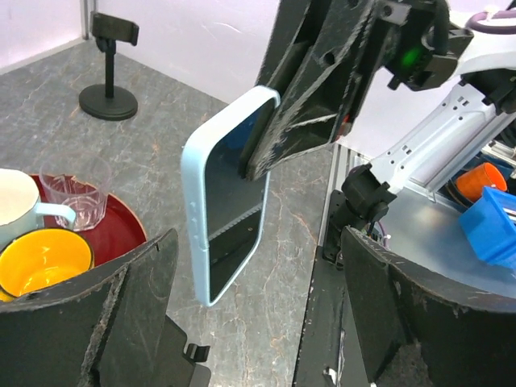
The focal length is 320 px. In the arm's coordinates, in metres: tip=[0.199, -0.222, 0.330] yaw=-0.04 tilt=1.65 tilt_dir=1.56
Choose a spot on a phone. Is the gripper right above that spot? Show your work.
Phone: pixel (230, 193)
Going straight down, the gripper lands at: (188, 375)
Gap right in the picture: about -0.014 m, ignoring height (the point only appears right of the landing spot because of the viewpoint)
Gap up in the picture: about 0.032 m
Picture right, in the arm's axes = (cos(yaw), sin(yaw)) = (cos(-0.04), sin(-0.04)) = (0.999, -0.040)
Picture up, in the arm's axes = (-sin(yaw), cos(yaw)) = (0.040, 0.999)
Move = gap right * picture right + gap up * picture up = -0.014 * (0.999, -0.040) + 0.032 * (0.040, 0.999) = (-0.013, 0.033) m
Goal = tip + move = (0.199, -0.222) + (-0.013, 0.033) = (0.186, -0.189) m
Length of the move = sqrt((-0.013)^2 + 0.033^2) = 0.035 m
Lined up (within 0.02 m)? 0.035 >= 0.02, so no
